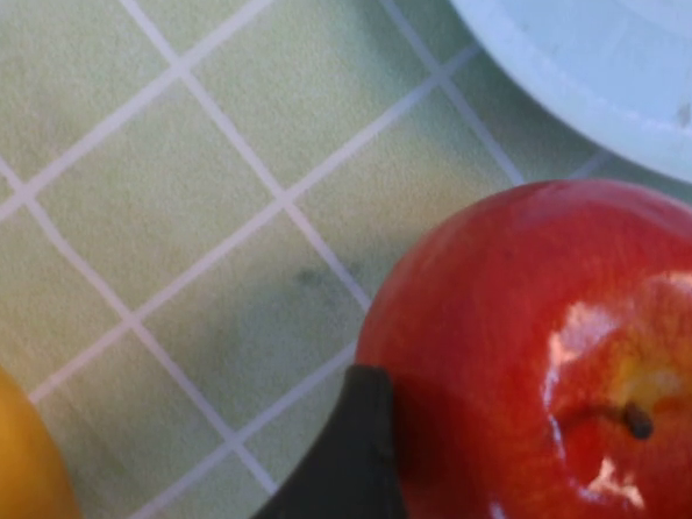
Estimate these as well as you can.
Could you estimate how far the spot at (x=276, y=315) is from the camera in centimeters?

Approx. 17.0 cm.

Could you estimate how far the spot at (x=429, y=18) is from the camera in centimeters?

Approx. 16.4 cm.

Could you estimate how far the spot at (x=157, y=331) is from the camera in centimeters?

Approx. 17.0 cm.

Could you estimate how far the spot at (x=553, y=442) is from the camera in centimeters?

Approx. 9.2 cm.

